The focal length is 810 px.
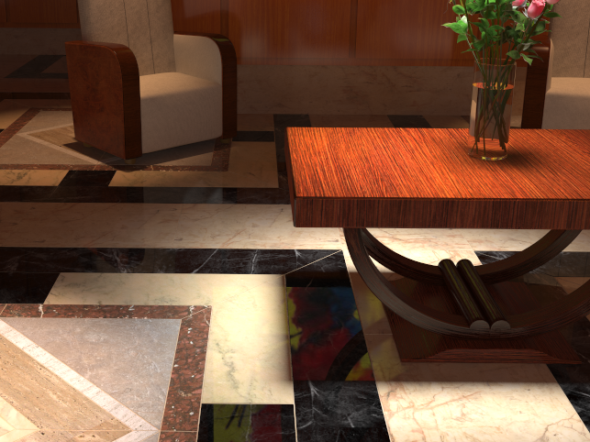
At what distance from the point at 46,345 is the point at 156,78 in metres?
2.15

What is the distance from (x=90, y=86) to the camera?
412 centimetres

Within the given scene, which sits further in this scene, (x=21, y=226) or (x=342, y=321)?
(x=21, y=226)

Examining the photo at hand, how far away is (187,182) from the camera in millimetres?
3868

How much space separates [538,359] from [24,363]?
1468 millimetres

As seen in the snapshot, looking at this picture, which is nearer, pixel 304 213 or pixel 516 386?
pixel 304 213

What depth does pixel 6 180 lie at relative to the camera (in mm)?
3828

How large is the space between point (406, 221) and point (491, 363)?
1.83 feet

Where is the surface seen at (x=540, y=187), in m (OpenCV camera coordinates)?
(0.66, -0.09, 2.22)

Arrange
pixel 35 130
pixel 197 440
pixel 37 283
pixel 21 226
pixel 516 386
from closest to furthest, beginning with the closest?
1. pixel 197 440
2. pixel 516 386
3. pixel 37 283
4. pixel 21 226
5. pixel 35 130

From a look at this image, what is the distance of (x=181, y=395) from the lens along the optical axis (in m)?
2.20

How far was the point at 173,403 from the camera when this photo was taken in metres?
2.16

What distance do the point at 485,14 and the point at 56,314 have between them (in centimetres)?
161

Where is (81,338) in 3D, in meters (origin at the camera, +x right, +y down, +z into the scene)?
(-0.65, 0.35, 2.46)

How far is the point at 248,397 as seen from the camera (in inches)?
86.8

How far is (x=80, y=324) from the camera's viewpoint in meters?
2.54

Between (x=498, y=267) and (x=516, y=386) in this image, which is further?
(x=498, y=267)

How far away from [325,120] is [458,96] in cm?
88

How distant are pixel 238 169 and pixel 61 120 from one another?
1.47m

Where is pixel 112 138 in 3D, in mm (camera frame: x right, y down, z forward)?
(-927, -416, 4070)

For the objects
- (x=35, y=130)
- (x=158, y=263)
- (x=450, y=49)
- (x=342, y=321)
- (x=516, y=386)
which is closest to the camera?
(x=516, y=386)

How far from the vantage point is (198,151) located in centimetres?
435

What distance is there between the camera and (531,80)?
4.27 meters
